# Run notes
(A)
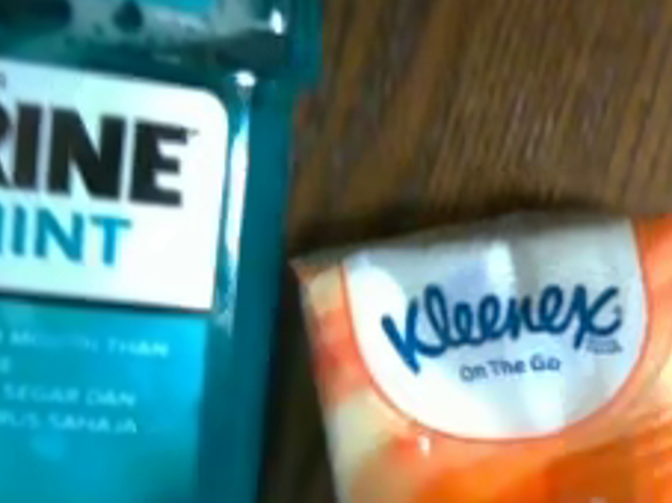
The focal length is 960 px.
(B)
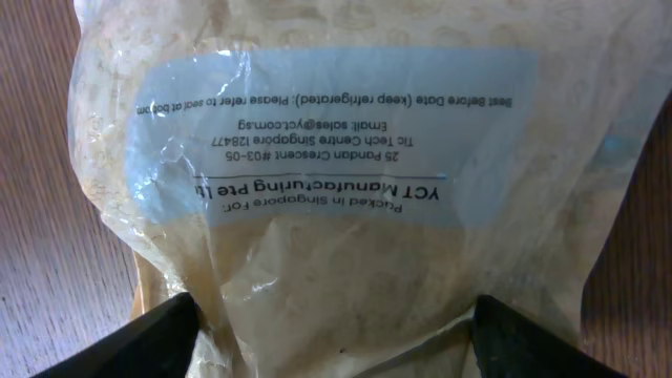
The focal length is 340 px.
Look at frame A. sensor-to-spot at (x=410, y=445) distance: 4.6 in
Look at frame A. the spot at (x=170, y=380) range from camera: 4.6 in
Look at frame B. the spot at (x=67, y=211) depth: 4.3 in
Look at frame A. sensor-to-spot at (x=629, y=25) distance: 5.4 in
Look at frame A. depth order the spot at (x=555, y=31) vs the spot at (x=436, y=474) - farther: the spot at (x=555, y=31)
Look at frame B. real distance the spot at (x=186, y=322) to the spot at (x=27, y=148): 3.1 in
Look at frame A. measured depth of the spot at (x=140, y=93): 4.5 in
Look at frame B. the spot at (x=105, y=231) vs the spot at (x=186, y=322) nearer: the spot at (x=186, y=322)
